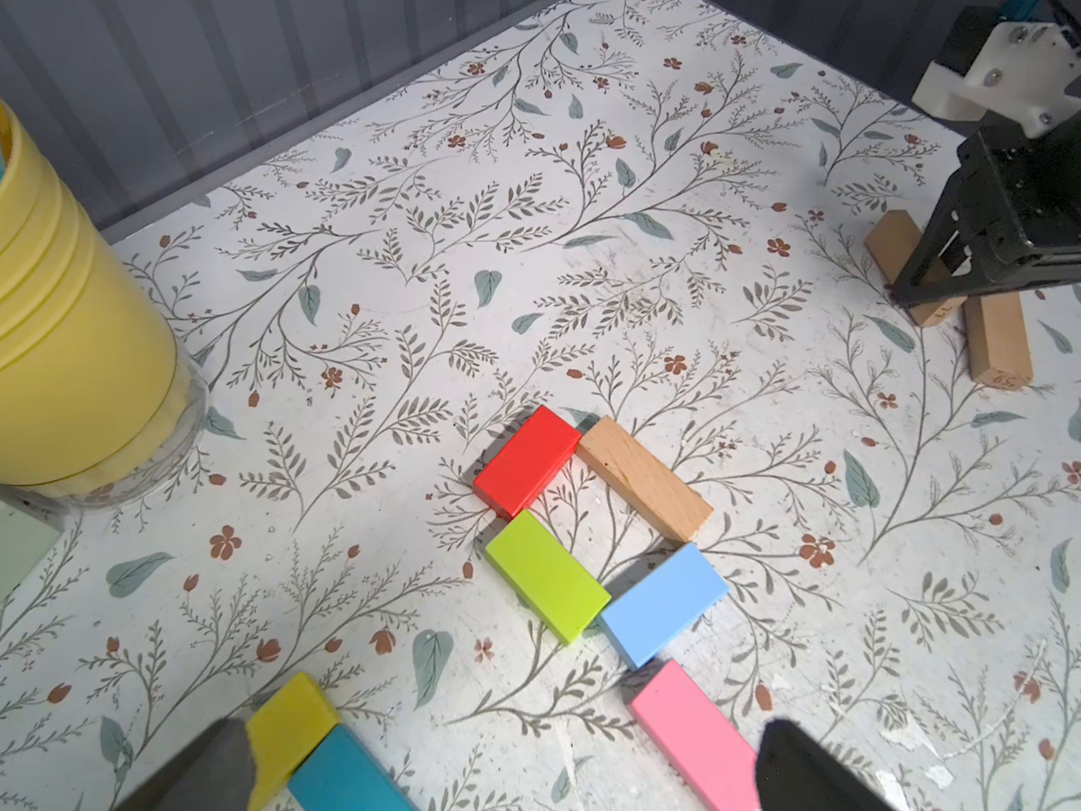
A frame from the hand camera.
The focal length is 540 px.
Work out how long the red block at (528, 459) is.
approx. 0.06 m

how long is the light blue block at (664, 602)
approx. 0.06 m

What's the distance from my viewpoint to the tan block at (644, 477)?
approx. 0.29 m

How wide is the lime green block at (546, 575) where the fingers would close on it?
approx. 0.03 m

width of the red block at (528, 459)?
approx. 0.03 m

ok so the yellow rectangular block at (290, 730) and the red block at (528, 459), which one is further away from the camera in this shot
the red block

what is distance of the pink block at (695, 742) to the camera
approx. 0.23 m

